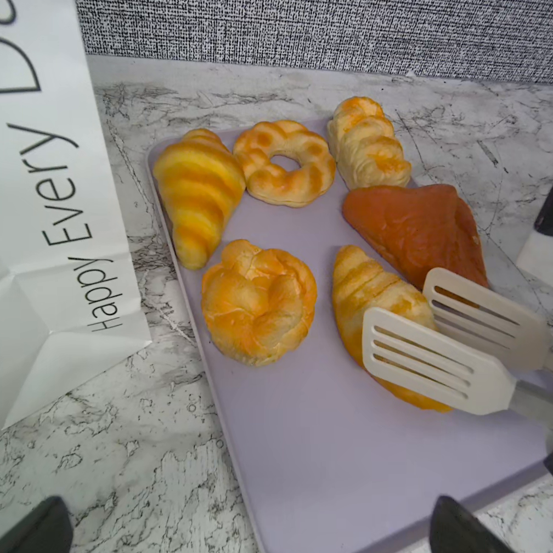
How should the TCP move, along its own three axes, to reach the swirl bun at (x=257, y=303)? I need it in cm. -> right 1.1 cm / down 2.4 cm / forward 16.6 cm
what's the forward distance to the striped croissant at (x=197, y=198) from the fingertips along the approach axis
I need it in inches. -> 9.9 in
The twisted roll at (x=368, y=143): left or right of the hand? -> right
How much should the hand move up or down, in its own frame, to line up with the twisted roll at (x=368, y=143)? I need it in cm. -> up 6.1 cm
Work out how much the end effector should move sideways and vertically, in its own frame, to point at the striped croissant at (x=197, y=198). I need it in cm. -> left 3.7 cm / up 2.6 cm
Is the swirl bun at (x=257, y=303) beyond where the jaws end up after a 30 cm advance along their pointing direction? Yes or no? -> no
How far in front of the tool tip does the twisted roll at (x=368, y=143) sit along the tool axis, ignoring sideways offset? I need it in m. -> 0.322 m
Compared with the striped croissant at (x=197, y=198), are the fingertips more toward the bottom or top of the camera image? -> bottom
